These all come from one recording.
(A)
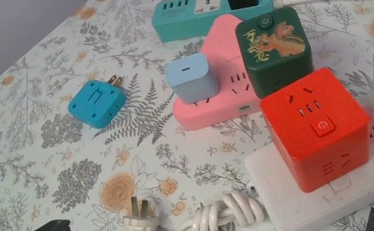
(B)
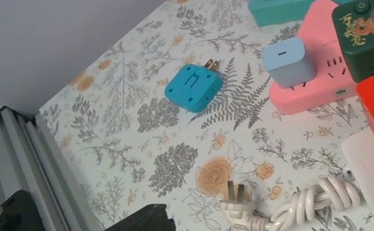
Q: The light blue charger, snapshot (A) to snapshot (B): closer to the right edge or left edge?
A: Right edge.
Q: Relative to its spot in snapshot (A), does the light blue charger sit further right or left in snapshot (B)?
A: Right.
